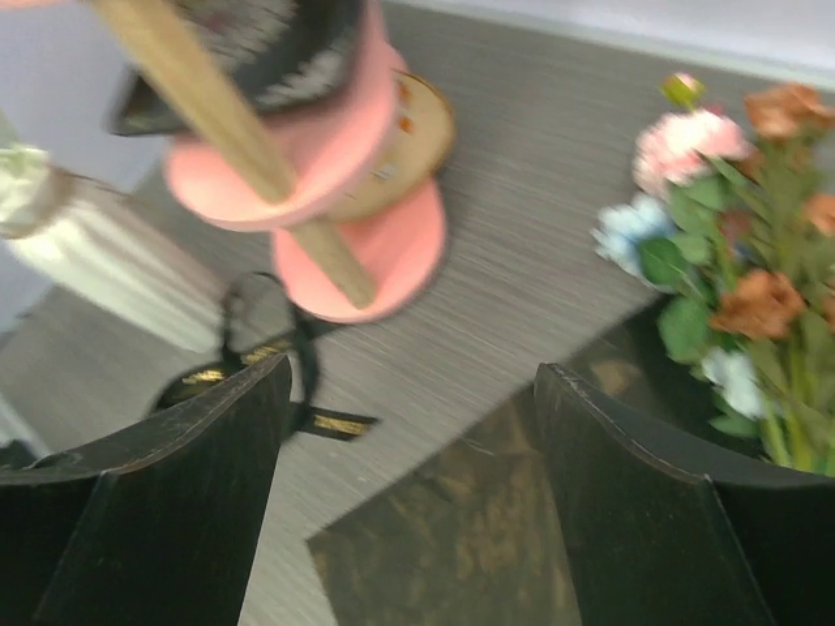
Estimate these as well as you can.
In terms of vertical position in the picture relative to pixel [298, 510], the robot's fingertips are further up.
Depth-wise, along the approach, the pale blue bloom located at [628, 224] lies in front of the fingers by 250 millimetres.
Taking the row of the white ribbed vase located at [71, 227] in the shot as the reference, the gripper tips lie below it.
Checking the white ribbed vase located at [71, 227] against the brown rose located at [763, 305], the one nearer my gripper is the brown rose.
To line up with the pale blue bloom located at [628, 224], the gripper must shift right.
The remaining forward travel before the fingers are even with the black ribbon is 137 millimetres.
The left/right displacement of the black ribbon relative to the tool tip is 75 millimetres to the left.
